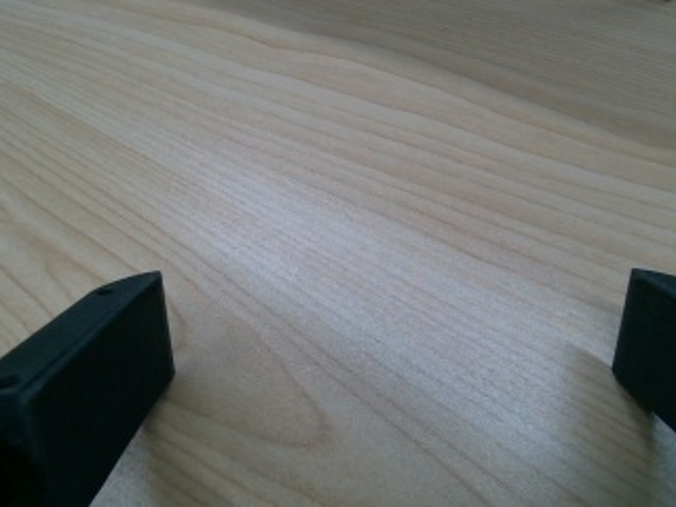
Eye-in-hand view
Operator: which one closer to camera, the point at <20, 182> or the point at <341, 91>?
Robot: the point at <20, 182>
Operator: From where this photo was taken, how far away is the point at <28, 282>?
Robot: approx. 15.6 centimeters
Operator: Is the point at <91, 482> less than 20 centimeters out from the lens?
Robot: yep
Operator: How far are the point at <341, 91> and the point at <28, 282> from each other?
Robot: approx. 14.7 centimeters
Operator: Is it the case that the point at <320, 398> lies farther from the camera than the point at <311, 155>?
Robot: nope
